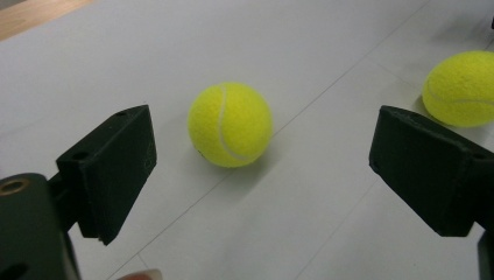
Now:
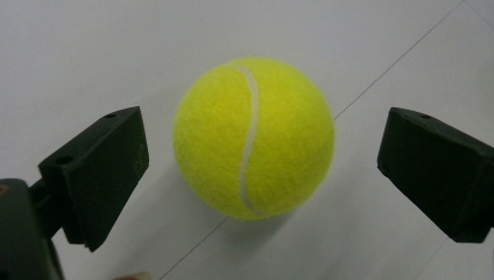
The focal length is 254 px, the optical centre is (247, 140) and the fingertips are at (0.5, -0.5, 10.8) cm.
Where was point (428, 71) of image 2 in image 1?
[347, 95]
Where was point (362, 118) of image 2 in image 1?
[305, 124]
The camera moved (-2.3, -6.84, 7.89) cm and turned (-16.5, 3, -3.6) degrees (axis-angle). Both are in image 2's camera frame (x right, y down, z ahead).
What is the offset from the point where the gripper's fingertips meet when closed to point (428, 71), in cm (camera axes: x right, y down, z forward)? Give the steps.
Match in image 1: (347, 95)
Lens distortion: small
Without the rotation = (347, 95) rotated by (16.5, -3, 3.6) degrees = (346, 22)
Parallax in x = 346 - 428 = -82 px
Pixels from centre = 346 - 247 = 99 px
Depth = (focal length · move right - pixels from centre · move ahead) / parallax = (254 · (-2.3) - 99 · 7.89) / (-82) = (-584.2 - 781.11) / (-82) = -1365.31 / (-82) = 16.7 cm
Right of the camera ≈ 12.1 cm
Down from the camera ≈ -4.5 cm
From the fingertips = (right, down, depth) - fingertips = (12.1, -4.5, 16.7) - (0.5, -0.5, 10.8) = (11.6, -4.0, 5.9) cm
If I closed now, would that point be between the fingertips? no
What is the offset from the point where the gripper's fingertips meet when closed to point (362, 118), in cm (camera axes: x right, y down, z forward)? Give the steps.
Match in image 1: (305, 124)
Lens distortion: small
Without the rotation = (305, 124) rotated by (16.5, -3, 3.6) degrees = (297, 51)
Parallax in y = 51 - 118 = -67 px
Pixels from centre = 51 - 140 = -89 px
Depth = (focal length · move down - pixels from centre · move ahead) / parallax = (254 · (-6.84) - (-89) · 7.89) / (-67) = (-1737.36 - (-702.21)) / (-67) = -1035.15 / (-67) = 15.5 cm
Right of the camera = (x - centre x) · depth / focal length = (362 - 247) · 15.5 / 254 = 7.0 cm
Down from the camera = (y - centre y) · depth / focal length = (118 - 140) · 15.5 / 254 = -1.3 cm
From the fingertips = (right, down, depth) - fingertips = (7.0, -1.3, 15.5) - (0.5, -0.5, 10.8) = (6.5, -0.8, 4.7) cm
If I closed now, would that point be between the fingertips? no
